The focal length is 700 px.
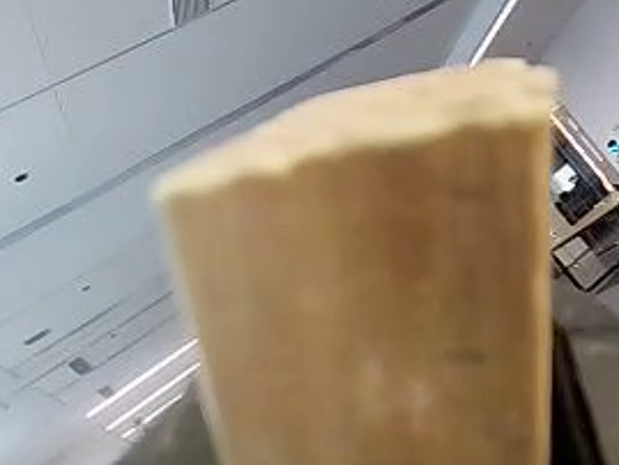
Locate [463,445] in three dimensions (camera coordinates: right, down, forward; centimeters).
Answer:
(1.3, 1.8, 5.7)

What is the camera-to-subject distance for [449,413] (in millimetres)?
57

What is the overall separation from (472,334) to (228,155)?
0.026 m

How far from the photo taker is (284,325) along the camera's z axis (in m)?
0.058

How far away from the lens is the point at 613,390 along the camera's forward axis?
0.061m

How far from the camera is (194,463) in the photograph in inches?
2.71

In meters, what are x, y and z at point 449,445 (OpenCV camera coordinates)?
(0.012, 0.018, 0.057)

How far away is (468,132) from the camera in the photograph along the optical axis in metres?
0.052

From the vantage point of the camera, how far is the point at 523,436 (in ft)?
0.186

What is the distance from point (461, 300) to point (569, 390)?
0.056ft

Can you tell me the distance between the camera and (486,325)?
5.5 centimetres

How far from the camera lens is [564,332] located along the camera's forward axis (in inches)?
2.59

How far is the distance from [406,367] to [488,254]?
11 millimetres

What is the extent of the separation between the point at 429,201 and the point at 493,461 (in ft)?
0.075

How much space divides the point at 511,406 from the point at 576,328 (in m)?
0.015

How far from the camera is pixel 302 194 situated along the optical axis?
0.187ft

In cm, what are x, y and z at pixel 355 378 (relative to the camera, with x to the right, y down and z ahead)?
(0.4, 1.2, 5.7)
